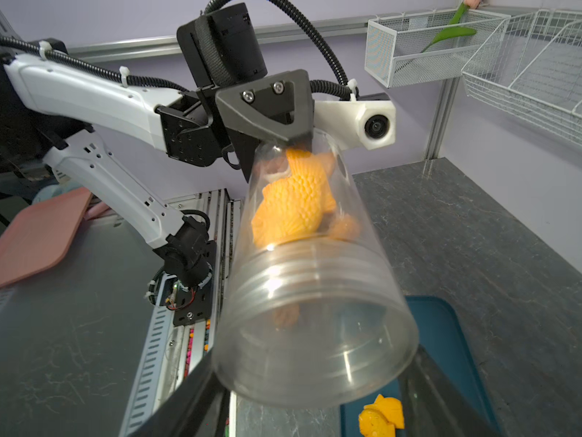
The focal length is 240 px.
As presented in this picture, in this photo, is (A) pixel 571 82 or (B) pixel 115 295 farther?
(B) pixel 115 295

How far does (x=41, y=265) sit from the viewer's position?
2.123 feet

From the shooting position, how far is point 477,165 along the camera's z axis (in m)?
0.66

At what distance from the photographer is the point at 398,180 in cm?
73.9

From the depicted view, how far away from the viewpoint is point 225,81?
8.60 inches

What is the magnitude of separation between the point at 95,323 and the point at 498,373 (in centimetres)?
75.0

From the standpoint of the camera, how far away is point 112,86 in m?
0.28

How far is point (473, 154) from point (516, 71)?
0.726 ft

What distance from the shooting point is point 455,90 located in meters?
0.69

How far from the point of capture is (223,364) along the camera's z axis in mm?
74

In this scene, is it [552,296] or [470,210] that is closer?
[552,296]

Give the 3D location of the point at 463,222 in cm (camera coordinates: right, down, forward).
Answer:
(44.2, 0.9, 58.9)

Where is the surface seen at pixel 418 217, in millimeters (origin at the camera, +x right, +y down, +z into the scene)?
(339, -4, 621)

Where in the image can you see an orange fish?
(293, 204)

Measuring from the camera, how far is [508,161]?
22.09 inches

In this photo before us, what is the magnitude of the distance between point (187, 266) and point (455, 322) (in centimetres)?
51.6

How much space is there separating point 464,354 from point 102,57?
0.88 metres

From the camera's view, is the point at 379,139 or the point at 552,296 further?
the point at 552,296
